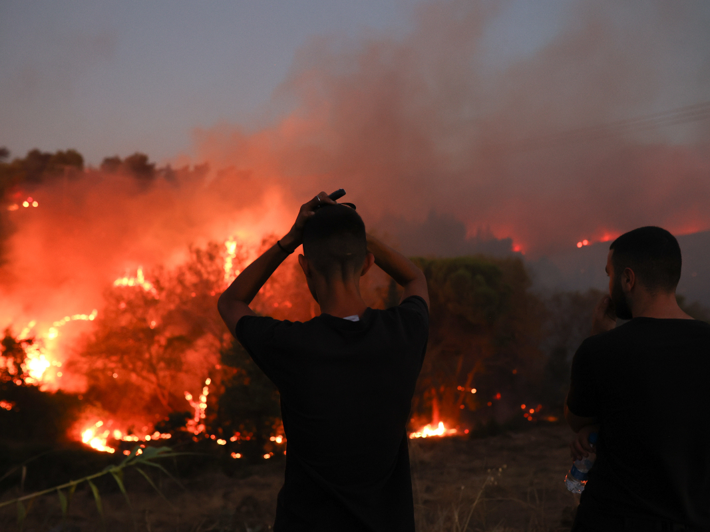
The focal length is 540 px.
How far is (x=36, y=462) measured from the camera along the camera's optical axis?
16472mm

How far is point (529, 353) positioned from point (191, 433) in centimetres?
2188

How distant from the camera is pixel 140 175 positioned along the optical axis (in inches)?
1999

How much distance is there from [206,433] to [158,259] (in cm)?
2819

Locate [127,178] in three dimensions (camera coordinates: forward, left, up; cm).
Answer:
(4959, 2079, 799)

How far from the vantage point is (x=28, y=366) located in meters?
27.8

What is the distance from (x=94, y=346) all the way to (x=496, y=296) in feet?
75.2

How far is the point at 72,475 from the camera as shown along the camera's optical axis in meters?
15.9

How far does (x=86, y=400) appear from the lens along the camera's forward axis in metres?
26.7

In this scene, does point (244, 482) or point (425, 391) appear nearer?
point (244, 482)

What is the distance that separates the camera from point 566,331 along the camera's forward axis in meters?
37.5

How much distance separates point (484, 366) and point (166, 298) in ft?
63.9

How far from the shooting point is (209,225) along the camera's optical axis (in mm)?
48682

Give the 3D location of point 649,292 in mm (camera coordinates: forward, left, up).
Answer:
(2356, -1271, -113)

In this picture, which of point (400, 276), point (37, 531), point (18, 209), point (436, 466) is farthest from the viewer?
point (18, 209)

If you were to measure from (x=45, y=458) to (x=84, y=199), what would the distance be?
35.0m

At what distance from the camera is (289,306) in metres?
31.0

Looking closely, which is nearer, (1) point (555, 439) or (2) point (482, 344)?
(1) point (555, 439)

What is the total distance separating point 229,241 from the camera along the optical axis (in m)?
36.8

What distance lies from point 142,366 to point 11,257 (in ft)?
59.7

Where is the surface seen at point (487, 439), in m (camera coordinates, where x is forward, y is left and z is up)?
(17.24, -4.19, -5.50)

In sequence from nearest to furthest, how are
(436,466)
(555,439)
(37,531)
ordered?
1. (37,531)
2. (436,466)
3. (555,439)

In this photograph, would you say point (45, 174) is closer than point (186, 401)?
No
